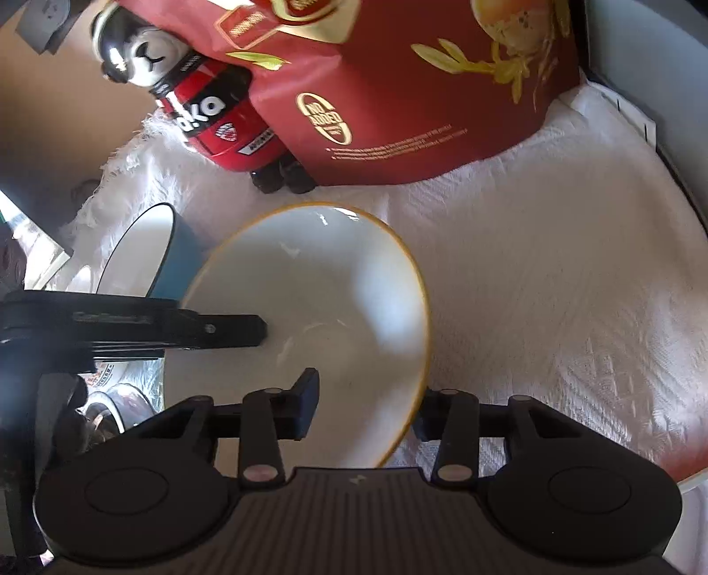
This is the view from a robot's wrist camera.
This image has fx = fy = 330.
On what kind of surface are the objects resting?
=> They are resting on a surface covered with a white, textured, cloth-like or paper-like sheet.
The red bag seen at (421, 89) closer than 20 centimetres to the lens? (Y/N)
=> Y
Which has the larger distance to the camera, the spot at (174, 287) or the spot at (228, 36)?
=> the spot at (174, 287)
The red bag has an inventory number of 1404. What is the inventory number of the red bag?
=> The inventory number of the red bag is 1404.
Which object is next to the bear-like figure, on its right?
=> The large red bag is next to the figure, on its right.
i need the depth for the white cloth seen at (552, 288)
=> 15.6 centimetres
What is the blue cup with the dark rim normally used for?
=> It is normally used for holding drinks.
